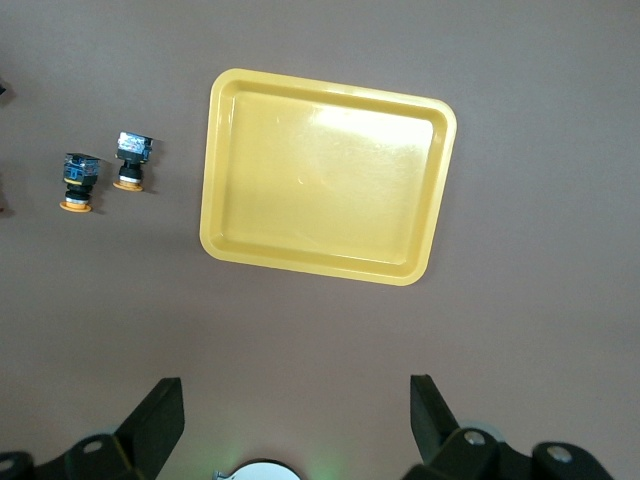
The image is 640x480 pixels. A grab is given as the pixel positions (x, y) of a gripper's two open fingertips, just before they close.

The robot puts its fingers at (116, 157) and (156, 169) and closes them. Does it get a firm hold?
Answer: Yes

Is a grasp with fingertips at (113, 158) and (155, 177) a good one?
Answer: Yes

